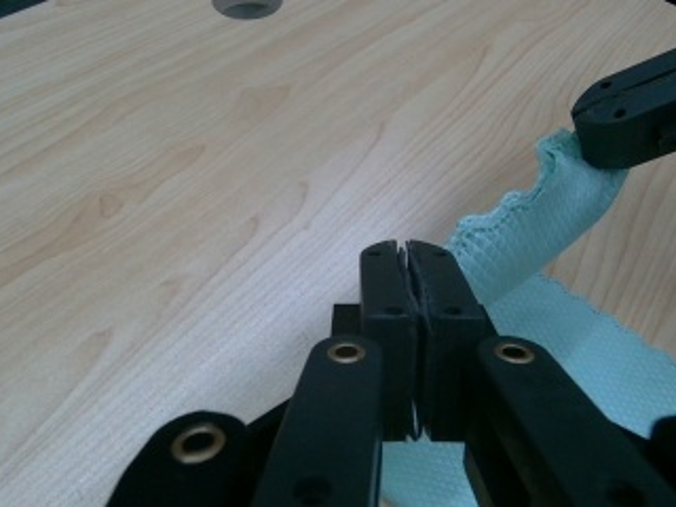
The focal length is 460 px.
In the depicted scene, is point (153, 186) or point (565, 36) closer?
point (153, 186)

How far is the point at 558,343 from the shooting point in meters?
0.197

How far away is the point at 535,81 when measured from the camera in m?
0.299

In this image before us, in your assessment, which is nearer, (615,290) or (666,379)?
(666,379)

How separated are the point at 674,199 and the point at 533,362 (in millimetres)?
251

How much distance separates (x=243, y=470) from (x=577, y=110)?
125 millimetres

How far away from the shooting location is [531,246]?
114 mm

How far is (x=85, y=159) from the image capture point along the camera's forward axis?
24.9 cm

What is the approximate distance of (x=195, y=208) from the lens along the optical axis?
9.25 inches

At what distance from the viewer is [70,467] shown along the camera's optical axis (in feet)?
0.565

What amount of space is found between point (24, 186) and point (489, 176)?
24.4 centimetres

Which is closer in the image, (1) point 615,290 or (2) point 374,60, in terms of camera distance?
(1) point 615,290

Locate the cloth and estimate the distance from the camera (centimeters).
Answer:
(541, 212), 11.3 centimeters

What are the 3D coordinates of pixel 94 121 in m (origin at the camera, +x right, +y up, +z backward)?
(-0.138, 0.075, -0.264)

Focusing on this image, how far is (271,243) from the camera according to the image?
226 mm

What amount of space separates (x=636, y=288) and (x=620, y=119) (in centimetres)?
13.1

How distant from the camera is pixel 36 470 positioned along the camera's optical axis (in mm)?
172

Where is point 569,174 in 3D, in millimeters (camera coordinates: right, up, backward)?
(63, 21, -121)
